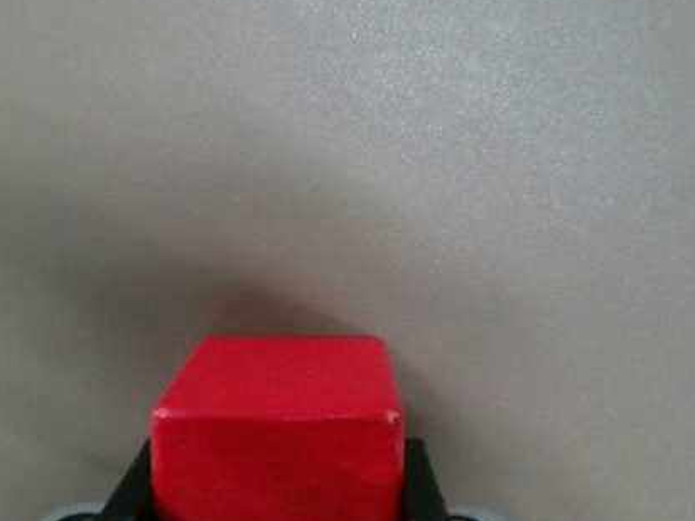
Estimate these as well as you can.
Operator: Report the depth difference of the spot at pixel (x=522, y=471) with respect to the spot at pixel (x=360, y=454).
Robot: 3.9 centimeters more distance.
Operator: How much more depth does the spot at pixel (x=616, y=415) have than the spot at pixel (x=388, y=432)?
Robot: 3.7 centimeters farther.
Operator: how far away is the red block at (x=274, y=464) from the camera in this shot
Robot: Maybe 12.7 centimeters.
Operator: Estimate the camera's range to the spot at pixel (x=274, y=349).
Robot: The spot at pixel (x=274, y=349) sits about 15.7 centimeters away.
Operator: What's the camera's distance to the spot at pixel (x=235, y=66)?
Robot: 14.3 centimeters from the camera.
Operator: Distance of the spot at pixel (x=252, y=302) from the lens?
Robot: 15.7 centimeters from the camera.
